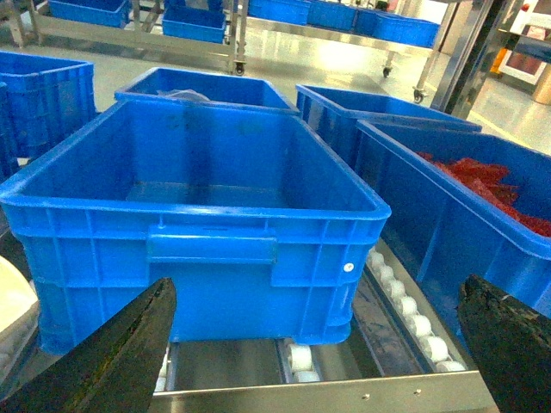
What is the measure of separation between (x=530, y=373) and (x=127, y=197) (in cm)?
63.1

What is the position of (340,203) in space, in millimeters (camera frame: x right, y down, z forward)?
(68, -9, 408)

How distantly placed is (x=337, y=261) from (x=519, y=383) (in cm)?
24.7

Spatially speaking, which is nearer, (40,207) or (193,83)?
(40,207)

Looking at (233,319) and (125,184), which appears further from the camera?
(125,184)

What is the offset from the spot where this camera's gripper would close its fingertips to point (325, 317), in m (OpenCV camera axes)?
(0.036, 0.088, 0.255)

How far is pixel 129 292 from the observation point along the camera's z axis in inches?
11.78

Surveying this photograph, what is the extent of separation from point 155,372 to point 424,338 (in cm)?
41.3

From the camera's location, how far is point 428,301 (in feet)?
1.614

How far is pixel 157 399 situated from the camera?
11.02 inches

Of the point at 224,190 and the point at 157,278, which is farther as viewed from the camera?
the point at 224,190

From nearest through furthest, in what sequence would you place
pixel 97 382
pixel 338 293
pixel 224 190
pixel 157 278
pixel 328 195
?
pixel 97 382
pixel 157 278
pixel 338 293
pixel 328 195
pixel 224 190

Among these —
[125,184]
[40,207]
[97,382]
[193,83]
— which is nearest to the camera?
[97,382]

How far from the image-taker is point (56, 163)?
0.322 metres

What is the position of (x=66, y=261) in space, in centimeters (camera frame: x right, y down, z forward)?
(-17.4, 4.2, 27.4)

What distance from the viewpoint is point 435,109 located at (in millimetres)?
1008

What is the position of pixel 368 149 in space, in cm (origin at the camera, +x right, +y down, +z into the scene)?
(16.5, -12.0, 66.9)

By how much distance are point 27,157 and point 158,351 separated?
0.757m

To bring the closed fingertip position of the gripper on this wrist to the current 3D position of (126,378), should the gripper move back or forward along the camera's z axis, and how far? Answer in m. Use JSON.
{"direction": "back", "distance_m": 0.029}

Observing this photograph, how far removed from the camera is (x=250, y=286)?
0.321m

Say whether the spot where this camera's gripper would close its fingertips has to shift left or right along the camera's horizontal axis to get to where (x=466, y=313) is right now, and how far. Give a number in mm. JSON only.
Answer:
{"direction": "right", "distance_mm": 42}

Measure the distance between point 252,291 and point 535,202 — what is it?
0.633m

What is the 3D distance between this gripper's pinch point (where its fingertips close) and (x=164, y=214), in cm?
19.4

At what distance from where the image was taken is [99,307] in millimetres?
302

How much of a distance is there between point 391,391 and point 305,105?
2.616ft

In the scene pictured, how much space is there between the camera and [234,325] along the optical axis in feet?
1.129

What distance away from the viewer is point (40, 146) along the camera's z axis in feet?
2.291
